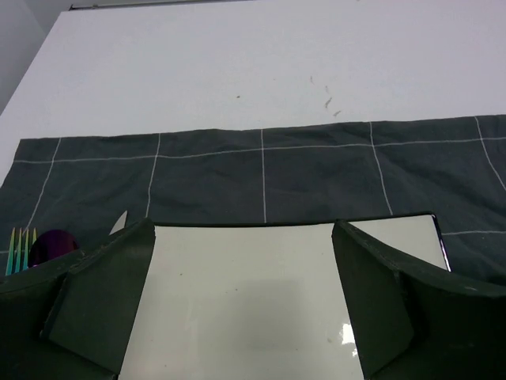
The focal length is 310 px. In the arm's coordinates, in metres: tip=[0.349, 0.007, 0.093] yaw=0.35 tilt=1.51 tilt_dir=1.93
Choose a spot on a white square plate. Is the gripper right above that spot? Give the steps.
White square plate: at (253, 292)
Going straight down, the gripper lands at: (251, 284)
Error right in the image ≈ 0.001 m
Error up in the image ≈ -0.005 m
Image right, in the arm's axes = (cos(yaw), sin(yaw)) = (cos(0.35), sin(0.35)) = (0.939, 0.343)
Image up, in the arm's axes = (-sin(yaw), cos(yaw)) = (-0.343, 0.939)
Move = error right × image right + error up × image up = 0.001 × (0.939, 0.343) + (-0.005) × (-0.343, 0.939) = (0.003, -0.004) m
Target = tip + move = (0.349, 0.007) + (0.003, -0.004) = (0.352, 0.003) m
Length of the move = √(0.003² + (-0.004)²) = 0.005 m
Lined up (within 0.02 m)? 0.005 < 0.02, so yes
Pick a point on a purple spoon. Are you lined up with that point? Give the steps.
Purple spoon: at (49, 243)
Going straight down, the gripper lands at: (251, 284)
Error right in the image ≈ -0.144 m
Error up in the image ≈ 0.028 m
Image right, in the arm's axes = (cos(yaw), sin(yaw)) = (cos(0.35), sin(0.35)) = (0.939, 0.343)
Image up, in the arm's axes = (-sin(yaw), cos(yaw)) = (-0.343, 0.939)
Move = error right × image right + error up × image up = -0.144 × (0.939, 0.343) + 0.028 × (-0.343, 0.939) = (-0.145, -0.023) m
Target = tip + move = (0.349, 0.007) + (-0.145, -0.023) = (0.204, -0.016) m
Length of the move = √((-0.145)² + (-0.023)²) = 0.147 m
Lined up (within 0.02 m)? 0.147 ≥ 0.02, so no
